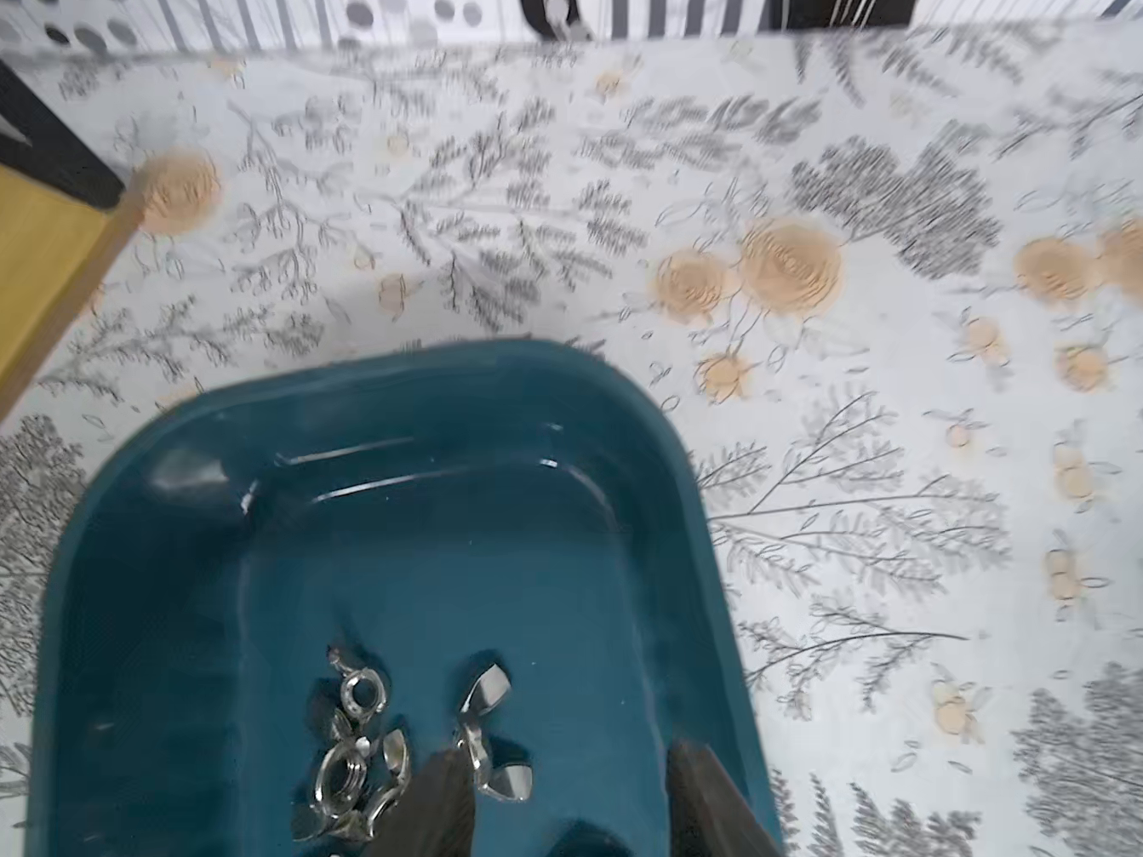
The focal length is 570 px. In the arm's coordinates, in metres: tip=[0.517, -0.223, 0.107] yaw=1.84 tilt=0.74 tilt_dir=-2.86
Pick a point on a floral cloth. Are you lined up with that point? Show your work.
Floral cloth: at (967, 277)
Spot straight below the gripper: (557, 693)
Offset right in the picture ≈ 0.159 m
Offset up in the picture ≈ 0.142 m
Picture right, in the arm's axes = (cos(yaw), sin(yaw)) = (cos(1.84), sin(1.84)) = (-0.266, 0.964)
Picture up, in the arm's axes = (-sin(yaw), cos(yaw)) = (-0.964, -0.266)
Move = offset right × picture right + offset up × picture up = 0.159 × (-0.266, 0.964) + 0.142 × (-0.964, -0.266) = (-0.179, 0.116) m
New position = tip + move = (0.517, -0.223) + (-0.179, 0.116) = (0.338, -0.107) m
Length of the move = √((-0.179)² + 0.116²) = 0.213 m
Lined up (within 0.02 m)? 0.213 ≥ 0.02, so no
